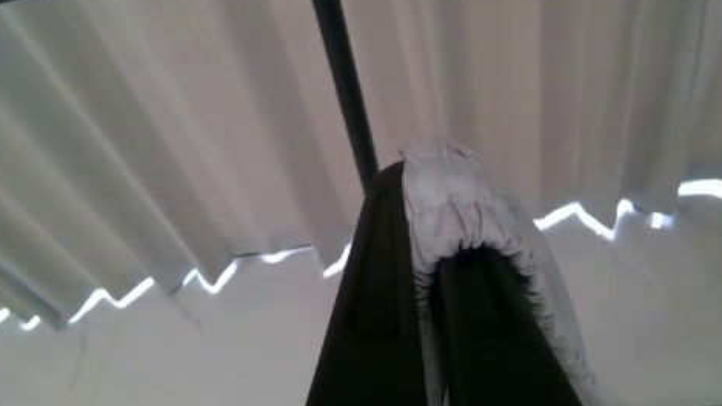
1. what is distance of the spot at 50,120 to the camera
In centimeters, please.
117.2 cm.
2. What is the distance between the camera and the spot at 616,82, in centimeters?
116.0 cm.
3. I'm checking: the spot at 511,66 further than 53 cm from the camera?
Yes.
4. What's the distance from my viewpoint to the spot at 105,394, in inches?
55.9 in.
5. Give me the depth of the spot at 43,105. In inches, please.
45.0 in.
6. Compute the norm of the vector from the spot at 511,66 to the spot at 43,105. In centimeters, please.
108.6 cm.
